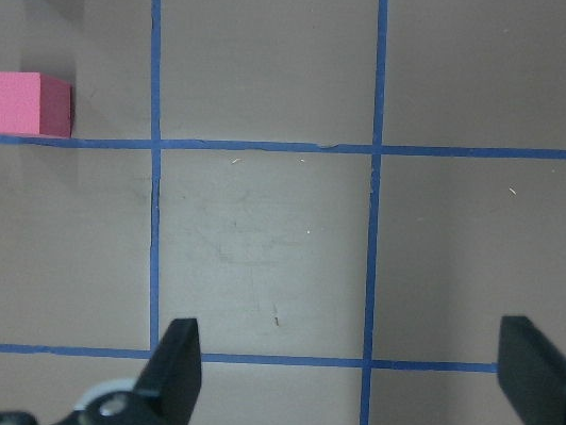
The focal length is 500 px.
Along the optical axis, what's the offset from point x=167, y=406 to point x=392, y=213, in meters? Format: JSON -> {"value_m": 0.418}
Find the distance between point x=546, y=252 and the camera. Use meters. Format: JSON -> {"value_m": 0.524}
Depth of point x=377, y=113 from the viewer, in meters? Format: JSON -> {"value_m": 0.524}
How far away does point x=340, y=140 sit from the point where this was shot, in meters? Format: JSON -> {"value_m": 0.530}
camera to point x=460, y=158 distance pls
Use meters. Format: JSON -> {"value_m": 0.521}
I'm wondering how far point x=340, y=140 is from point x=223, y=244. Use meters. Format: JSON -> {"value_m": 0.171}
I'm checking: point x=223, y=244 further than 0.2 metres from the camera? Format: JSON -> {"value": true}
